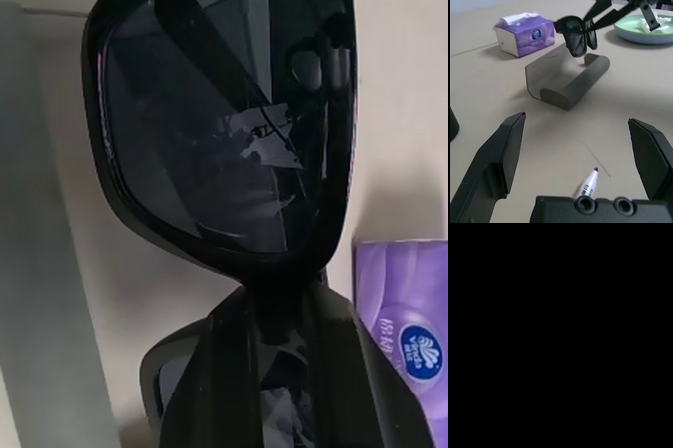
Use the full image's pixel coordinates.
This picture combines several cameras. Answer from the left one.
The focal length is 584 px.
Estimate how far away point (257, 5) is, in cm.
10.1
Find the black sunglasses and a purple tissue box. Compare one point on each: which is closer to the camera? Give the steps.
Black sunglasses: pixel (221, 110), depth ≈ 10.8 cm
Purple tissue box: pixel (413, 325), depth ≈ 30.6 cm
Compare the depths: 10.8 < 30.6
Answer: black sunglasses
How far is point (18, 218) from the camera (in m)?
0.17
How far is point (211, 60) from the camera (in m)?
0.11
